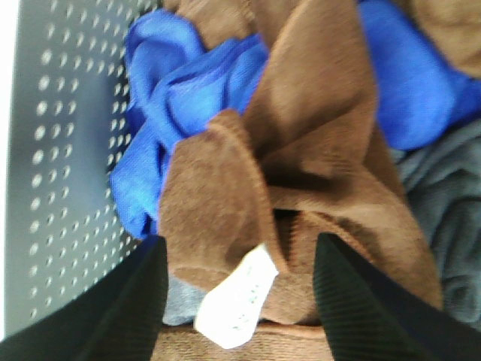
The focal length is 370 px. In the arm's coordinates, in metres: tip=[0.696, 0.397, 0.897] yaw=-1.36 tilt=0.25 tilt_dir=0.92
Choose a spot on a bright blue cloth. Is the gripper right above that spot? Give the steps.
Bright blue cloth: pixel (188, 83)
Going straight down, the gripper lands at: (242, 252)
Error right in the picture ≈ -0.035 m
Error up in the picture ≈ 0.059 m
Picture right, in the arm's axes = (cos(yaw), sin(yaw)) = (cos(-1.36), sin(-1.36)) = (0.209, -0.978)
Picture up, in the arm's axes = (-sin(yaw), cos(yaw)) = (0.978, 0.209)
Move = error right * picture right + error up * picture up = -0.035 * (0.209, -0.978) + 0.059 * (0.978, 0.209) = (0.050, 0.047) m
Goal = tip + move = (0.696, 0.397) + (0.050, 0.047) = (0.746, 0.444) m
Distance to move = sqrt(0.050^2 + 0.047^2) = 0.069 m
Lined up (within 0.02 m)? 0.069 >= 0.02, so no
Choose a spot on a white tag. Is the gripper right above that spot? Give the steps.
White tag: pixel (240, 297)
Going straight down, the gripper lands at: (242, 252)
Error right in the picture ≈ 0.000 m
Error up in the picture ≈ -0.014 m
Picture right, in the arm's axes = (cos(yaw), sin(yaw)) = (cos(-1.36), sin(-1.36)) = (0.209, -0.978)
Picture up, in the arm's axes = (-sin(yaw), cos(yaw)) = (0.978, 0.209)
Move = error right * picture right + error up * picture up = 0.000 * (0.209, -0.978) + (-0.014) * (0.978, 0.209) = (-0.014, -0.003) m
Goal = tip + move = (0.696, 0.397) + (-0.014, -0.003) = (0.682, 0.394) m
Distance to move = sqrt((-0.014)^2 + (-0.003)^2) = 0.014 m
Lined up (within 0.02 m)? 0.014 < 0.02, so yes
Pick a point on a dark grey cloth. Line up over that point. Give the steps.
Dark grey cloth: pixel (444, 210)
Going straight down, the gripper lands at: (242, 252)
Error right in the picture ≈ 0.095 m
Error up in the picture ≈ -0.004 m
Picture right, in the arm's axes = (cos(yaw), sin(yaw)) = (cos(-1.36), sin(-1.36)) = (0.209, -0.978)
Picture up, in the arm's axes = (-sin(yaw), cos(yaw)) = (0.978, 0.209)
Move = error right * picture right + error up * picture up = 0.095 * (0.209, -0.978) + (-0.004) * (0.978, 0.209) = (0.016, -0.094) m
Goal = tip + move = (0.696, 0.397) + (0.016, -0.094) = (0.712, 0.303) m
Distance to move = sqrt(0.016^2 + (-0.094)^2) = 0.095 m
Lined up before the move (within 0.02 m)? 0.095 >= 0.02, so no
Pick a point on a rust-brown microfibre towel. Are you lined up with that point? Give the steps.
Rust-brown microfibre towel: pixel (316, 150)
Going straight down, the gripper lands at: (242, 252)
Error right in the picture ≈ 0.025 m
Error up in the picture ≈ 0.031 m
Picture right, in the arm's axes = (cos(yaw), sin(yaw)) = (cos(-1.36), sin(-1.36)) = (0.209, -0.978)
Picture up, in the arm's axes = (-sin(yaw), cos(yaw)) = (0.978, 0.209)
Move = error right * picture right + error up * picture up = 0.025 * (0.209, -0.978) + 0.031 * (0.978, 0.209) = (0.036, -0.018) m
Goal = tip + move = (0.696, 0.397) + (0.036, -0.018) = (0.732, 0.379) m
Distance to move = sqrt(0.036^2 + (-0.018)^2) = 0.040 m
Lined up (within 0.02 m)? 0.040 >= 0.02, so no
